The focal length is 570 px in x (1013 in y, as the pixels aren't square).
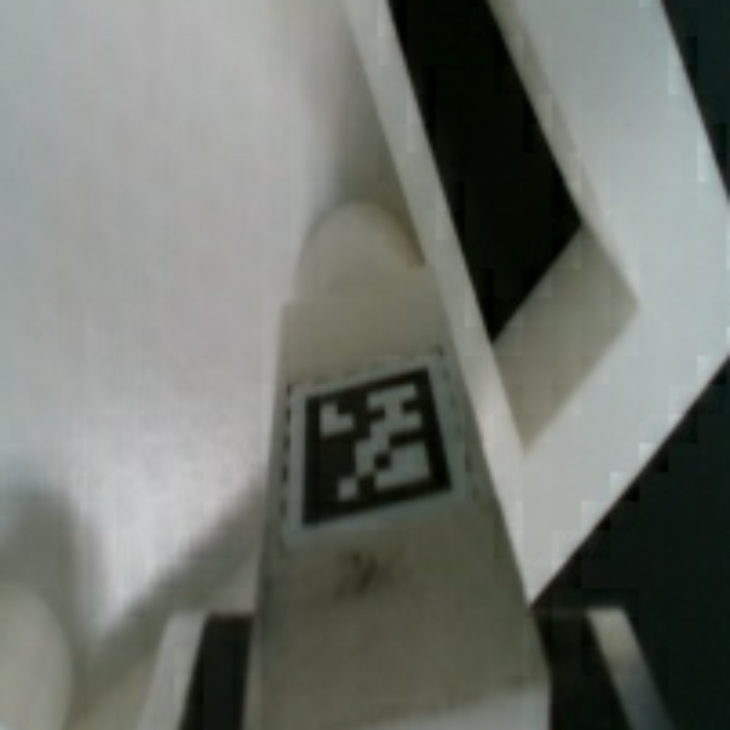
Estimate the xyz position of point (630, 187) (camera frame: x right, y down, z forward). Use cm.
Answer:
(5.1, -1.9, 11.2)

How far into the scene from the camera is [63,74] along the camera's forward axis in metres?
0.124

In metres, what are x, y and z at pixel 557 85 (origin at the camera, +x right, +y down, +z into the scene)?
(0.035, -0.029, 0.106)

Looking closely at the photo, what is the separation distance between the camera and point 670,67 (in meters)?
0.106

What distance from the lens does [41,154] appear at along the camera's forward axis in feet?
0.422

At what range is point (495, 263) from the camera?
0.470 feet

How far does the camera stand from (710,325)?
0.122 metres

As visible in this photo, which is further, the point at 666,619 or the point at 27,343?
the point at 666,619

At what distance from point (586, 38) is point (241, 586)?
102 millimetres

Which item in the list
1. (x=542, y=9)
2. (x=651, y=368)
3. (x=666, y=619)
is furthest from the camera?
(x=666, y=619)

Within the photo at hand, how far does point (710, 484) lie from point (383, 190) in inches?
4.25

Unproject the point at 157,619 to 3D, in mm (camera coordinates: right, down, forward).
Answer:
(-52, 36, 143)

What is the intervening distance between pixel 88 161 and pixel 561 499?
0.379 ft

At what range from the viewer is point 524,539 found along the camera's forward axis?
13.3 cm

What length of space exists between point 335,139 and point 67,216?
0.063m

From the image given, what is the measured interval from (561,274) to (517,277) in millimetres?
10

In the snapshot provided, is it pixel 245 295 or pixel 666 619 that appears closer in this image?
pixel 245 295

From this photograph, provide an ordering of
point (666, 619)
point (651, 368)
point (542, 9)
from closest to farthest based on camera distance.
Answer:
point (542, 9) → point (651, 368) → point (666, 619)

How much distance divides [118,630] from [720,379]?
0.535 ft

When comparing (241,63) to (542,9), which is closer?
(542,9)

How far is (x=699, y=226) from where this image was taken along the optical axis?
116 mm

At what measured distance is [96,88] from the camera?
12.6 centimetres

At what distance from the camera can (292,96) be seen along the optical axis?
129 mm
